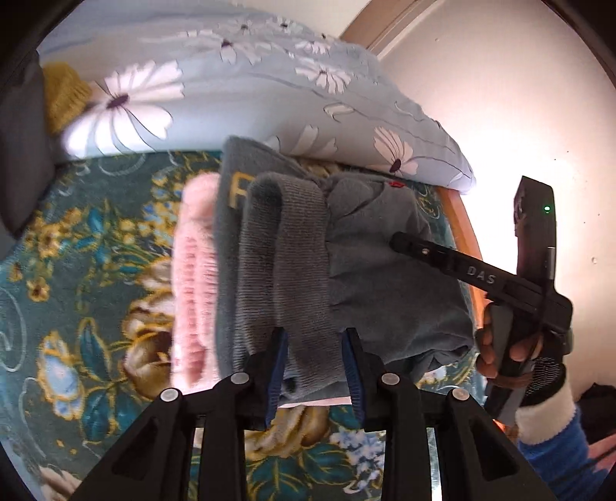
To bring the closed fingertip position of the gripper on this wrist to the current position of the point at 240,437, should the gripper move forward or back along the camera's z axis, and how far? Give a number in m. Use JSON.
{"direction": "back", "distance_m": 0.076}

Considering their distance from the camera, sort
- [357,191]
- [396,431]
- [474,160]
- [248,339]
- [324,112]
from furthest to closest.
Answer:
[474,160], [324,112], [357,191], [248,339], [396,431]

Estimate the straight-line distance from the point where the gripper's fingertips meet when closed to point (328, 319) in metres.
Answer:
0.014

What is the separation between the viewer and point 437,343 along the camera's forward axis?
0.182m

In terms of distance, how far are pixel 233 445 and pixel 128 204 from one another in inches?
9.92

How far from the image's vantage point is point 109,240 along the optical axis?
0.173 meters

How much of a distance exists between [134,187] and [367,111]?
369 mm

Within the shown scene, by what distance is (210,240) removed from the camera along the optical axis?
0.145 metres

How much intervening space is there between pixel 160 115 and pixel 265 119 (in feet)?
0.412

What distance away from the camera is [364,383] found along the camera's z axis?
3.01 inches

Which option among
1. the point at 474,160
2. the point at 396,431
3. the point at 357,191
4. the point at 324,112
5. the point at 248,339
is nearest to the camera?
the point at 396,431

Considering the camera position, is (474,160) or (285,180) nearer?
(285,180)

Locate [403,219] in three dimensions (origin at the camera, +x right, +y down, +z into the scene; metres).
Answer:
(0.077, -0.043, 0.182)

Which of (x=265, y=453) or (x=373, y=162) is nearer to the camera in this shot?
(x=265, y=453)

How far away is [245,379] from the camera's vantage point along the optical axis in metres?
0.077

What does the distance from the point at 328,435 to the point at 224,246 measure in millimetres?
219

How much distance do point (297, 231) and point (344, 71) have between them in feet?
1.534

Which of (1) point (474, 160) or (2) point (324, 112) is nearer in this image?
(2) point (324, 112)

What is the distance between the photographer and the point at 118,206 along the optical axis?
185mm

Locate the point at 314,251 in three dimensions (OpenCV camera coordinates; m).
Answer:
(0.003, -0.011, 0.129)

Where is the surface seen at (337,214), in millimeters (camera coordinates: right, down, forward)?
(17, -35, 145)

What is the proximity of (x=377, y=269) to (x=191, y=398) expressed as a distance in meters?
0.144

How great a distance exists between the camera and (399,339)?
162 mm

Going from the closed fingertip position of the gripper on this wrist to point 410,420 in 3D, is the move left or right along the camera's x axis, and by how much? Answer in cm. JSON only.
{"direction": "right", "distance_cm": 3.0}

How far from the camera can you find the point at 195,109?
195mm

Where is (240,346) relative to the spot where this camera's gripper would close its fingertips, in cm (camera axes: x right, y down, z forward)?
(-3.5, 0.4, -1.6)

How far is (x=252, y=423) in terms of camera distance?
0.214 feet
